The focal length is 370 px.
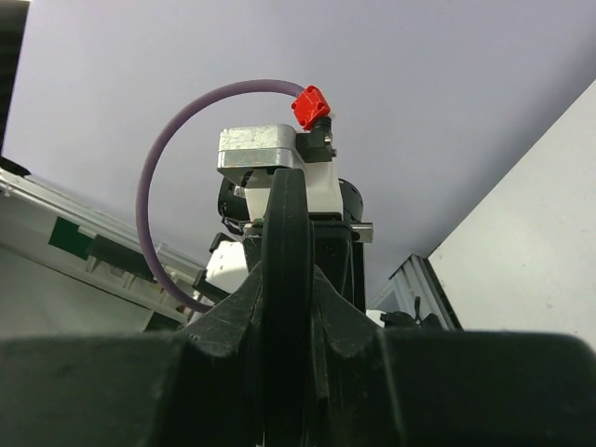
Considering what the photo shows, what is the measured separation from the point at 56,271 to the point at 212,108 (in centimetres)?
291.0

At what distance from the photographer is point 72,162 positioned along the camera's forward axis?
77.2 centimetres

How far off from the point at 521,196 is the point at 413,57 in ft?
1.049

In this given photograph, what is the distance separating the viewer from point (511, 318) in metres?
0.561

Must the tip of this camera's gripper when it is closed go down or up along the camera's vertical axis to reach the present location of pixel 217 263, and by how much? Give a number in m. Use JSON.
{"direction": "down", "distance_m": 0.039}

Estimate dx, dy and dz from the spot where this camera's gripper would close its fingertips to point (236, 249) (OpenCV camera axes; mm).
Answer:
(-79, 18, 355)

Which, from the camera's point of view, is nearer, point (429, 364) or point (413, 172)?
point (429, 364)

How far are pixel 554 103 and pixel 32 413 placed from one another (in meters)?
0.879

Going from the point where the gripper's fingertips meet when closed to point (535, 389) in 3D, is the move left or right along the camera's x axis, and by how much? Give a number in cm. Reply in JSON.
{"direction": "right", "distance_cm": 2.3}

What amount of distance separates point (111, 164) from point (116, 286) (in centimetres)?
248.3

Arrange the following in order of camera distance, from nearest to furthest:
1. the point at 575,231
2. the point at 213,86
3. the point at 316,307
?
the point at 316,307 → the point at 575,231 → the point at 213,86

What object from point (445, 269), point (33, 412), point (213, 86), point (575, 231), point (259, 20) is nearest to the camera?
point (33, 412)

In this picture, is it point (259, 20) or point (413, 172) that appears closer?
point (259, 20)

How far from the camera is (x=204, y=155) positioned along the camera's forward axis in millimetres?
755

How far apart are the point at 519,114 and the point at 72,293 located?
3.181m

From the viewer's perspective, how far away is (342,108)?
71.0 cm

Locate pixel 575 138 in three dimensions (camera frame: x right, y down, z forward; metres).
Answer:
(0.472, -0.142, 0.611)

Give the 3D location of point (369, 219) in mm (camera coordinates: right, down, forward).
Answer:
(166, -7, 833)

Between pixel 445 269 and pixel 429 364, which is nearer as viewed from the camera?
pixel 429 364

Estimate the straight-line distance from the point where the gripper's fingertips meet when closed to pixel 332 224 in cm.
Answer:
7.0

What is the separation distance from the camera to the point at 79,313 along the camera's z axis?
280.3 centimetres

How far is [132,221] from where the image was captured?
840 mm

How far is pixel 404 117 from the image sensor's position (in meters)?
0.718

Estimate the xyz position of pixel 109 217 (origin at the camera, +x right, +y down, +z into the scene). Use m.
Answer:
(-0.425, -0.011, 0.831)

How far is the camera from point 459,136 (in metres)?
0.734

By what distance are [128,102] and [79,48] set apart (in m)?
0.119

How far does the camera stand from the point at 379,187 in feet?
2.603
